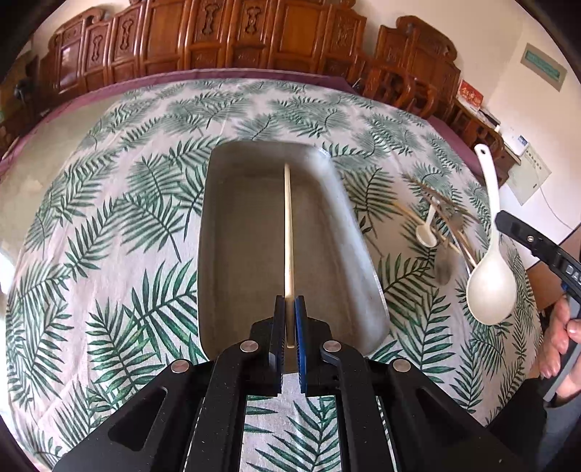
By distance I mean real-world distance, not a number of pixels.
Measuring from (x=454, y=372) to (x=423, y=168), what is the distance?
373mm

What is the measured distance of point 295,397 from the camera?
0.146m

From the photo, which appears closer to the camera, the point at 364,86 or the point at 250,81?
the point at 250,81

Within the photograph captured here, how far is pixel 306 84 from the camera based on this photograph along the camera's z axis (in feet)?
1.608

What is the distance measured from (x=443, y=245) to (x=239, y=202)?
0.276 m

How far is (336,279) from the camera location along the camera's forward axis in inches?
8.09

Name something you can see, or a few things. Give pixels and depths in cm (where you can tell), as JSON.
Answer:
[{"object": "pale wooden chopstick", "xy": [288, 225]}, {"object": "palm-leaf cloth", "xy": [109, 218], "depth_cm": 19.1}, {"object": "grey metal tray", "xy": [349, 232], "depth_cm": 18.9}, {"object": "spoon", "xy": [490, 283]}]

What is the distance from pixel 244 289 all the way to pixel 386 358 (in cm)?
14.4

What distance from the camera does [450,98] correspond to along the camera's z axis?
3.300ft

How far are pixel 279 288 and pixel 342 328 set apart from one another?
6.6 cm

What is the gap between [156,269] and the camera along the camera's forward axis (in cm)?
17.7

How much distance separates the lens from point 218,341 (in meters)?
0.155

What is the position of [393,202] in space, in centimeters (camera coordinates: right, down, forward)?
(14.4, -6.2, 28.5)

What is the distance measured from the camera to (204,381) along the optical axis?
0.068m

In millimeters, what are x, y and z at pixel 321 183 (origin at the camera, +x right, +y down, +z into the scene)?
(35, -71, 240)

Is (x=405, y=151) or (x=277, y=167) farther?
(x=405, y=151)

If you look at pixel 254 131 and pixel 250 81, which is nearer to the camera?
pixel 254 131

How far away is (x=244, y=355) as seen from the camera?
0.075 m
